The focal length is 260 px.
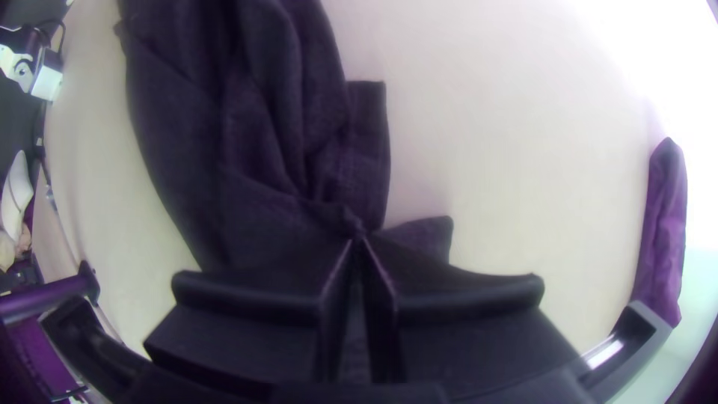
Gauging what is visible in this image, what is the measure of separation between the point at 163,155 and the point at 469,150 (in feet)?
0.722

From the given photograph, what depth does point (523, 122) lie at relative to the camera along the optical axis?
0.539ft

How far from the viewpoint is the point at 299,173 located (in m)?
0.147

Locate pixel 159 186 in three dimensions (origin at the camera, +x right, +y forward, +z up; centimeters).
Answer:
(-14.9, 14.8, -1.1)

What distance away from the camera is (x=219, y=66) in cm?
15.5

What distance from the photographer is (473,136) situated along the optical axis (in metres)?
0.163

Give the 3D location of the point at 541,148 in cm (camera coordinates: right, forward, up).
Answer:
(14.1, 16.4, 1.8)

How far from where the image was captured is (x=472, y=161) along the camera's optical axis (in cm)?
16.2

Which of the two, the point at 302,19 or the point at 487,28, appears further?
the point at 487,28

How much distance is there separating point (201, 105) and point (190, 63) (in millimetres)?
39

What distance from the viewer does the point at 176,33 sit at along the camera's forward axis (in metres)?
0.147

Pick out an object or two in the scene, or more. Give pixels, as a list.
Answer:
- shirt [224, 142]

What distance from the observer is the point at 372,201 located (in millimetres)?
148

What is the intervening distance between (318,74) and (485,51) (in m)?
0.129

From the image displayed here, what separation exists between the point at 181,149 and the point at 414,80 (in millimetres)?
172

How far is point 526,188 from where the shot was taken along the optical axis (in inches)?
6.37
